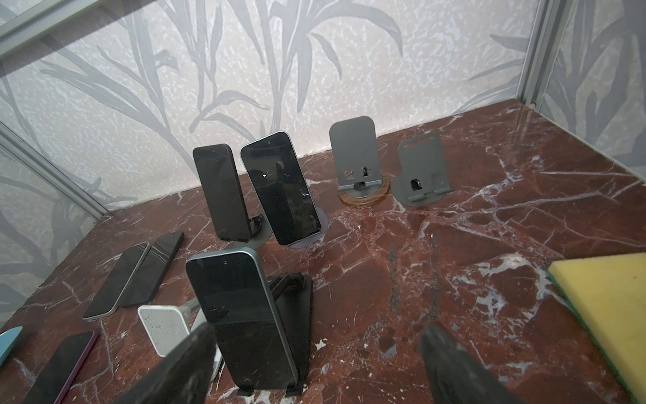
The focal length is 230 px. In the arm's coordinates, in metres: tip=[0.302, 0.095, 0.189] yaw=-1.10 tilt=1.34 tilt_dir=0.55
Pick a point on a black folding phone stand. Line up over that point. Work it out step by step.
Black folding phone stand: pixel (293, 315)
Going straight down, the gripper lands: below the picture
Offset right in the picture ~ -0.084 m
Offset up in the picture ~ 0.095 m
Picture right, in the arm's axes = (cos(yaw), sin(yaw)) = (cos(-1.10), sin(-1.10)) = (0.454, -0.891)
Picture up, in the arm's axes = (-sin(yaw), cos(yaw)) = (0.891, 0.454)
Move = offset right * picture right + offset up * picture up = -0.084 * (0.454, -0.891) + 0.095 * (0.891, 0.454) = (0.047, 0.118) m
Target = tip + move = (0.302, 0.095) + (0.047, 0.118) = (0.349, 0.213) m
Distance to move = sqrt(0.047**2 + 0.118**2) = 0.127 m
Lined up before the move (within 0.02 m)? 0.127 >= 0.02, so no
